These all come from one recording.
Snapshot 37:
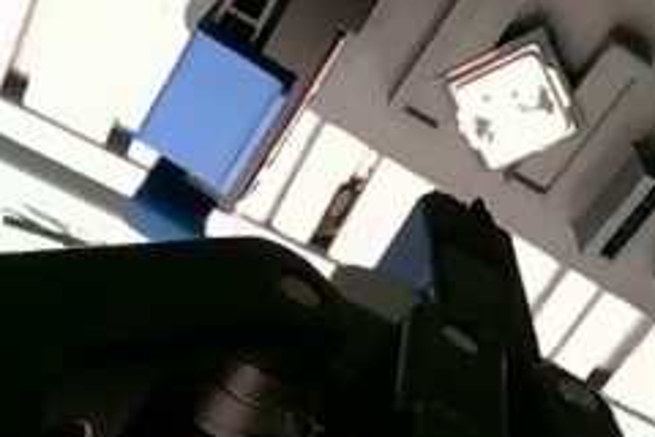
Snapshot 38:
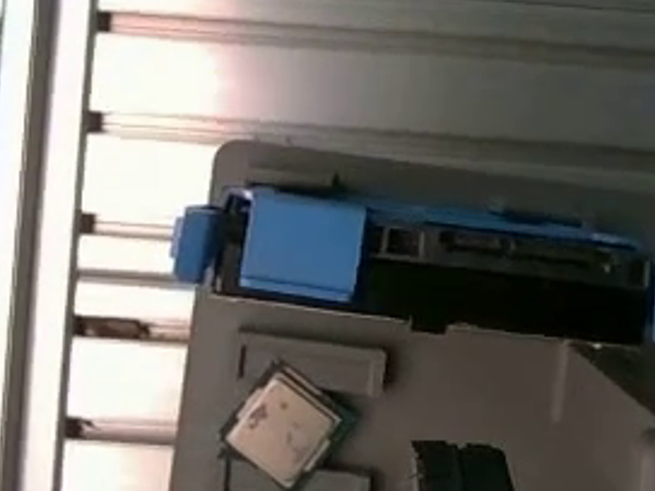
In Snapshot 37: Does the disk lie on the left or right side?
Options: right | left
right
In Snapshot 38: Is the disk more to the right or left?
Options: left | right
right
